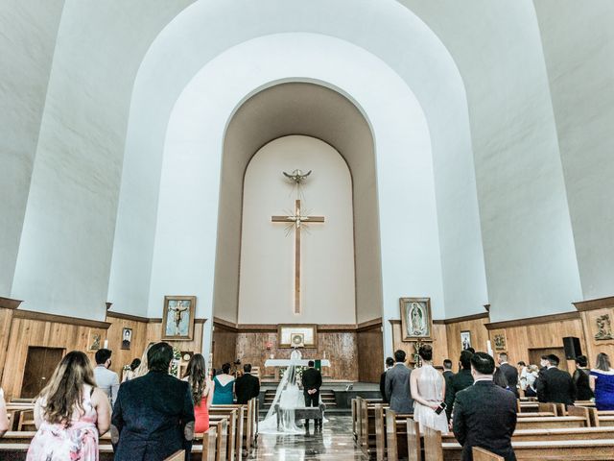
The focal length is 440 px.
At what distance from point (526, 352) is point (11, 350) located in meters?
8.34

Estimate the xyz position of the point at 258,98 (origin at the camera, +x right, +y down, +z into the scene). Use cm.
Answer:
(-146, -397, 1333)

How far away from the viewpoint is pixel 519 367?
7996mm

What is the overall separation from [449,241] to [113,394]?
8.67 meters

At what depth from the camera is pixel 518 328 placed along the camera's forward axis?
27.0 ft

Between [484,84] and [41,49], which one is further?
[484,84]

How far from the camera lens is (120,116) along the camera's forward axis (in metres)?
9.69

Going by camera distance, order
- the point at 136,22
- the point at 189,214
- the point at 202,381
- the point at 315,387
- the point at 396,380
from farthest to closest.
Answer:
1. the point at 189,214
2. the point at 136,22
3. the point at 315,387
4. the point at 396,380
5. the point at 202,381

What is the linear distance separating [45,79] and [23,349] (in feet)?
13.8

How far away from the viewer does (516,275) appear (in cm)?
841

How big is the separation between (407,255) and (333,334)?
4808 millimetres

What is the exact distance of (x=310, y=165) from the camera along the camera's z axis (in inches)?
658

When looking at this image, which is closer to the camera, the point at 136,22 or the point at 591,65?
the point at 591,65

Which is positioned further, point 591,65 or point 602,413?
point 591,65

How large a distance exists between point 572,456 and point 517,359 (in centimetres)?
559

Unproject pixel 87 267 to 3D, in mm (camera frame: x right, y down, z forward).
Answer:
(-4137, 697, 8367)

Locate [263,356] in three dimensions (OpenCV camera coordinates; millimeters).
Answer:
(-1444, 4175, 14672)

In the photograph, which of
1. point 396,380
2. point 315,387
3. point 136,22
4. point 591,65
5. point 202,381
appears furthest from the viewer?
point 136,22

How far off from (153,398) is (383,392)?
4200 millimetres

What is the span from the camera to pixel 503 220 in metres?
8.85

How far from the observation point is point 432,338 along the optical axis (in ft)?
35.9

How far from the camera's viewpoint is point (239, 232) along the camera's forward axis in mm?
15586

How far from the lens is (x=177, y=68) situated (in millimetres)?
11586
